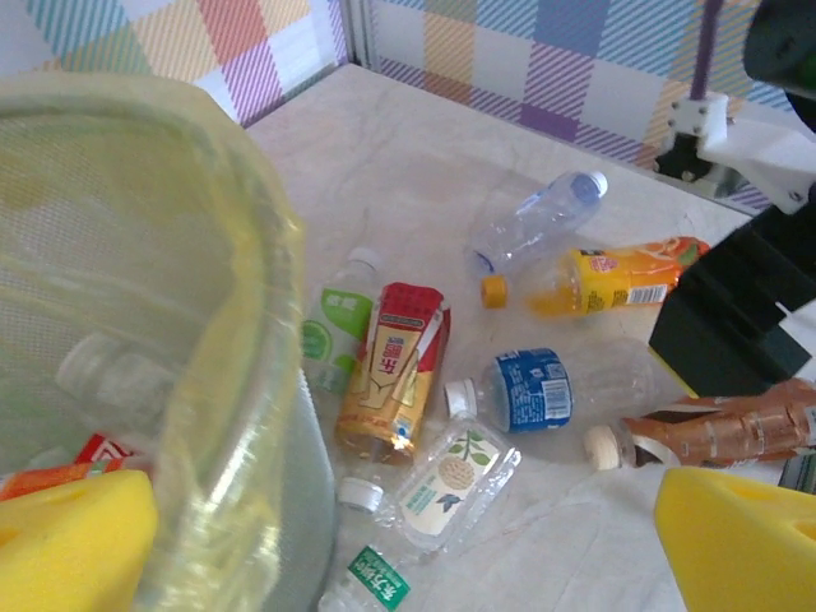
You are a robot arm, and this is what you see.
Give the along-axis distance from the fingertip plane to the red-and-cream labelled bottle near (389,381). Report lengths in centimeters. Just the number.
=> 24.2
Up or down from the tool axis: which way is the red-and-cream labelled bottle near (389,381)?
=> down
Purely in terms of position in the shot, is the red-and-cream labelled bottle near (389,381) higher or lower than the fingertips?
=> higher
